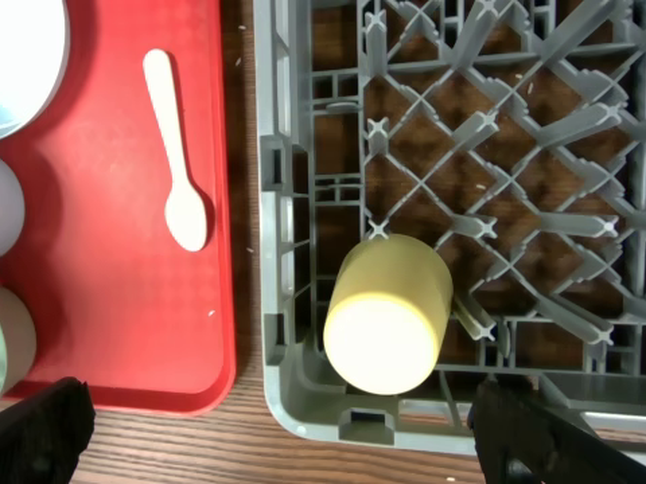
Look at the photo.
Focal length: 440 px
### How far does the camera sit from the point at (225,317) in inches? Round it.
13 inches.

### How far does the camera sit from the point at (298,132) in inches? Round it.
11 inches.

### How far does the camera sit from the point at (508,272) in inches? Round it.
12 inches.

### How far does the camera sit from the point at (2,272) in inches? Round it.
15 inches.

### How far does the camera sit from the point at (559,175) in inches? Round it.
12 inches.

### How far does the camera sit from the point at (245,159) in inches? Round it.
13 inches.

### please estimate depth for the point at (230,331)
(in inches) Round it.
13 inches.

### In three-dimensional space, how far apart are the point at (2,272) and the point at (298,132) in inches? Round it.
12 inches.

